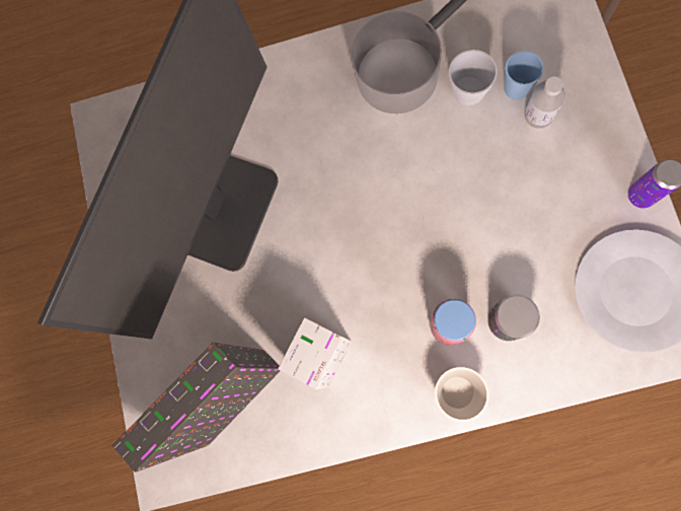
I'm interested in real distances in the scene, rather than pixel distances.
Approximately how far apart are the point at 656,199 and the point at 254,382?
2.534ft

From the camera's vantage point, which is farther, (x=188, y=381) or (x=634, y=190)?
(x=634, y=190)

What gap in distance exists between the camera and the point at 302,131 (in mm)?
1265

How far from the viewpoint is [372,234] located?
47.61 inches

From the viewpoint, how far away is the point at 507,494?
1801 mm

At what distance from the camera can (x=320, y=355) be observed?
1.007 meters

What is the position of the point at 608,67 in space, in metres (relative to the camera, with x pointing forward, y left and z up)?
(1.220, -0.526, 0.369)

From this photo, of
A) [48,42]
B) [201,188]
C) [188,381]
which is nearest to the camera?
[188,381]

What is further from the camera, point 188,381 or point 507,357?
point 507,357

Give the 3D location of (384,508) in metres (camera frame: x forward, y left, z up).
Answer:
(1.830, -0.130, -0.745)

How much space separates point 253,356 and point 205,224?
0.329 m

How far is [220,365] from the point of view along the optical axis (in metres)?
0.870

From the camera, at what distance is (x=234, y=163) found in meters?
1.257

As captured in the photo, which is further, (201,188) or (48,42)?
(48,42)

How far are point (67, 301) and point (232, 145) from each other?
0.467 metres

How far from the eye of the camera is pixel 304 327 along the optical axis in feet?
3.339

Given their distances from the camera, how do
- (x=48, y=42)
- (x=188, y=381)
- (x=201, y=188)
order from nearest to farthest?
(x=188, y=381) → (x=201, y=188) → (x=48, y=42)

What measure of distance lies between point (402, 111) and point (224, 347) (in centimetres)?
60.9

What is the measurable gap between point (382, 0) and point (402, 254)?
1282 mm

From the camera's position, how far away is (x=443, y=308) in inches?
40.77

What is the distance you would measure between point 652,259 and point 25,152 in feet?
6.573

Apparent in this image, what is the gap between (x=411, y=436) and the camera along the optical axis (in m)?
1.132

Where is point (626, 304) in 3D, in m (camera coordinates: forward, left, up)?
(1.130, -0.521, -0.089)
